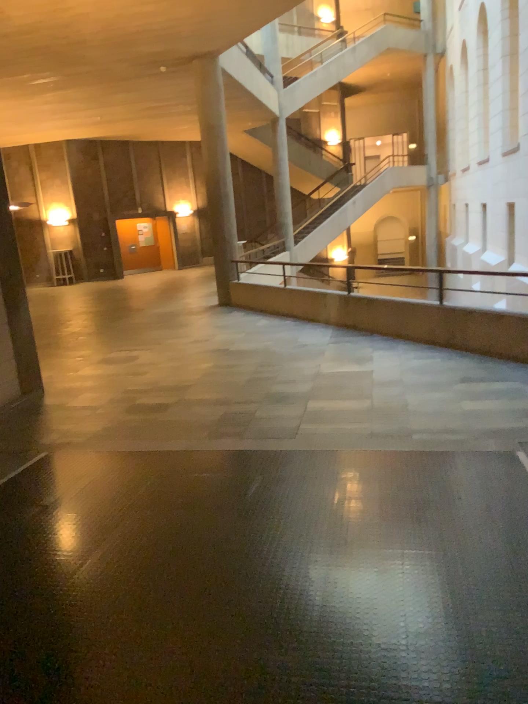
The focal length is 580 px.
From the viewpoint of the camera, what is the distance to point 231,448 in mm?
4516

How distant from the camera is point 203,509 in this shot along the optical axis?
3434mm

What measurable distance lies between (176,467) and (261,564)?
149 centimetres

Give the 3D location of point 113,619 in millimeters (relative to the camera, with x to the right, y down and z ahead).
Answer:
(-637, 1164, 2451)

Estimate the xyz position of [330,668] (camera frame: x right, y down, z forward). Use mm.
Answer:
(241, 1163, 2074)

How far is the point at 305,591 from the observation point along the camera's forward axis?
2.54m

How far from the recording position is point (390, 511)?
3246mm

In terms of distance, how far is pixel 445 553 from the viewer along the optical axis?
2.79 m

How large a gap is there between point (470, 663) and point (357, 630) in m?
0.42

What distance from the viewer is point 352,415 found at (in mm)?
4949

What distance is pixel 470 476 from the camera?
12.0 ft

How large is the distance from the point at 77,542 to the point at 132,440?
5.56ft

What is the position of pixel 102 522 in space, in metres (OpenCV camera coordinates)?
(-0.93, 1.03, 3.34)

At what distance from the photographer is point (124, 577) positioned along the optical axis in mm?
2754

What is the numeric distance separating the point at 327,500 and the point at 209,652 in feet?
4.55

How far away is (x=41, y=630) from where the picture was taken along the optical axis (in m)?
2.42
